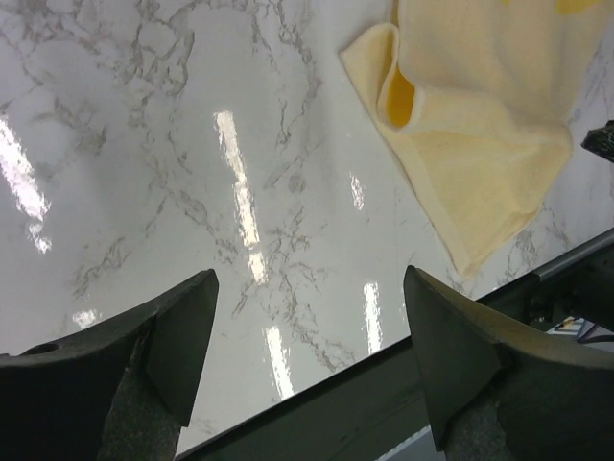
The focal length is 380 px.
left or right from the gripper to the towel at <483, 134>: right
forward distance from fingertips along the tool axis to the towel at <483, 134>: 15.7 centimetres
